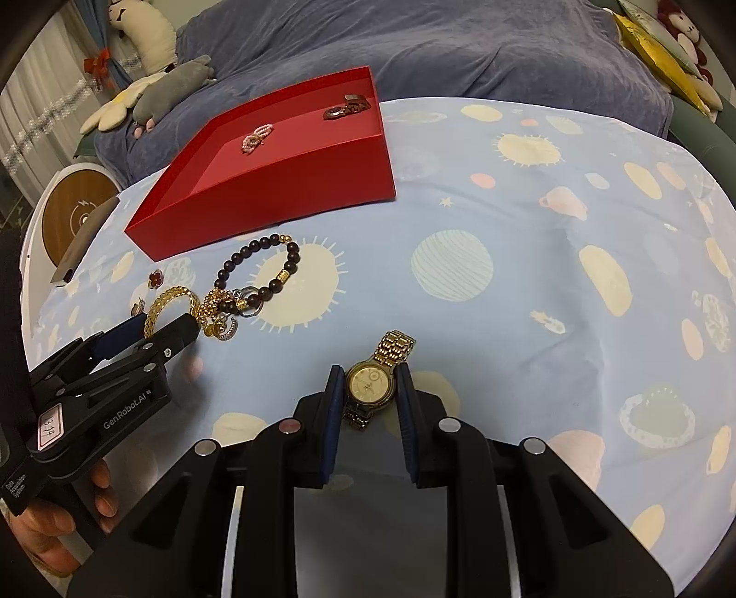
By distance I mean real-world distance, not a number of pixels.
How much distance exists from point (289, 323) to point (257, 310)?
2.5cm

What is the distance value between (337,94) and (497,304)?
0.335 meters

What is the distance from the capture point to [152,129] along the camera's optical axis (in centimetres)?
72.8

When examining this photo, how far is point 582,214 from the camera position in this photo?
0.152m

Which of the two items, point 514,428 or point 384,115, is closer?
point 514,428

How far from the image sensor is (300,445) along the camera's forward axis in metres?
0.073

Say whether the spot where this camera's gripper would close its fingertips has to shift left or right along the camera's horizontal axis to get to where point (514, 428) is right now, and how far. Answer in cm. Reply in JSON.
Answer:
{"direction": "right", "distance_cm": 6.3}

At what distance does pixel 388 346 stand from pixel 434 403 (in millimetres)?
43

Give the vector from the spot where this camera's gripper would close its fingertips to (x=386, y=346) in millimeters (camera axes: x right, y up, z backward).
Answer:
(8, 14, -1)

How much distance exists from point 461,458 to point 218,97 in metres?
1.043

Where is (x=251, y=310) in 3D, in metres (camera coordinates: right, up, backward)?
(-0.072, -0.007, -0.165)

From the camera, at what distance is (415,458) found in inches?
2.72

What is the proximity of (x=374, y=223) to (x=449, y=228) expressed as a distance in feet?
0.160

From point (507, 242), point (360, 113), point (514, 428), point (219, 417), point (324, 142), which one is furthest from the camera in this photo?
point (360, 113)

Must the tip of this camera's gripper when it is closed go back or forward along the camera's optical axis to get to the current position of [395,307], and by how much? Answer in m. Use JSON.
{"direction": "forward", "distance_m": 0.018}

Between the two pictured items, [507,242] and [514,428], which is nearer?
[514,428]

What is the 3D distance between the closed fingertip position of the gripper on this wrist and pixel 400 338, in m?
0.023

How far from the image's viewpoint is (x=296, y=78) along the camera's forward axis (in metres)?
0.592

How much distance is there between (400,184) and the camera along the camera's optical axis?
0.645ft

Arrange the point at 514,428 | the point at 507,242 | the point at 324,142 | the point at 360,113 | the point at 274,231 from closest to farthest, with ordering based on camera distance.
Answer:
the point at 514,428 → the point at 507,242 → the point at 274,231 → the point at 324,142 → the point at 360,113

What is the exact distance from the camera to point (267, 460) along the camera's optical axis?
6.2 cm

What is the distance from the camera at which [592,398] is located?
9.5 cm

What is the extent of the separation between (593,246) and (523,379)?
0.105 metres

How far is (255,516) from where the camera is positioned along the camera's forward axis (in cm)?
4.3

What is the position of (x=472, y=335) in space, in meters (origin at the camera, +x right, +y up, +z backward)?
(0.051, -0.018, -0.131)

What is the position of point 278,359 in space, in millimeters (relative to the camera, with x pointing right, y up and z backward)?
(-48, -33, -144)

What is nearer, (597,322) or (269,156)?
(597,322)
